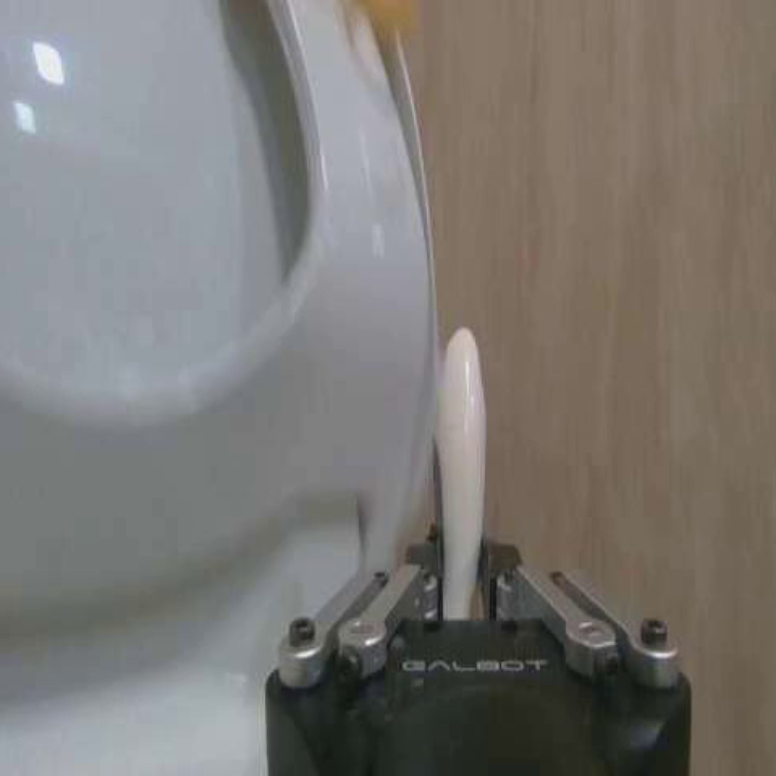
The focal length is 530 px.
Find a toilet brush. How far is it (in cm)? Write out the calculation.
Location: (459, 469)
Edges: (438, 474), (485, 474)
Apparent size = 485 - 438 = 47 px
Real size ~ 1.9 cm
Distance from the camera = focal length * real size / apparent size = 530 * 1.9 / 47 = 21.4 cm
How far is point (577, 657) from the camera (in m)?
0.13
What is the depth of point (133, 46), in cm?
29.2
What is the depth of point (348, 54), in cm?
33.9
